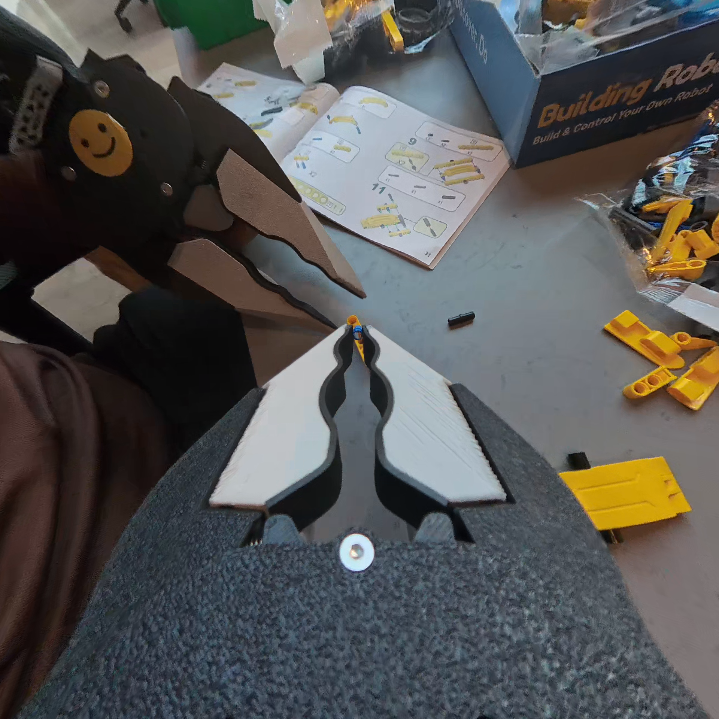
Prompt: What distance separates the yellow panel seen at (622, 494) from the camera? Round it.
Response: 14 cm.

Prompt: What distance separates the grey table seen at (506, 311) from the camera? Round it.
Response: 19 cm.

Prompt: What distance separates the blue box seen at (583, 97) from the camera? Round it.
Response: 18 cm.

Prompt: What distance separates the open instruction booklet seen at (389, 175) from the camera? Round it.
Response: 24 cm.

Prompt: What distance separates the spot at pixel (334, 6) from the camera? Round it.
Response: 26 cm.

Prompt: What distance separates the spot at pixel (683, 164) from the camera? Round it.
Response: 18 cm.

